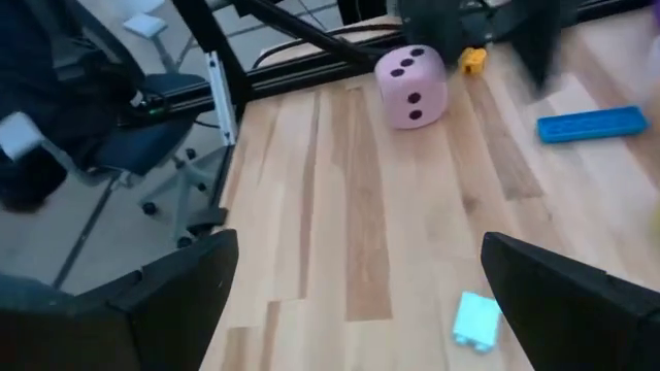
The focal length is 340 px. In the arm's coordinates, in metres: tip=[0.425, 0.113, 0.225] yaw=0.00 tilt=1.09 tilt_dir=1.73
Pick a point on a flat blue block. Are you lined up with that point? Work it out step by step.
Flat blue block: pixel (592, 124)
Where the gripper would land if lowered vertically: below the picture
Gap right in the picture ~ 0.228 m
Gap up in the picture ~ 0.239 m
Picture right, in the arm's axes = (cos(yaw), sin(yaw)) = (cos(0.00), sin(0.00)) = (1.000, 0.000)
Picture up, in the arm's axes = (-sin(yaw), cos(yaw)) = (0.000, 1.000)
Move = gap right * picture right + gap up * picture up = 0.228 * (1.000, 0.000) + 0.239 * (0.000, 1.000) = (0.228, 0.239) m
New position = tip + move = (0.425, 0.113) + (0.228, 0.239) = (0.653, 0.352) m
Distance to move = sqrt(0.228**2 + 0.239**2) = 0.330 m
Lined up (within 0.02 m)? 0.330 >= 0.02, so no
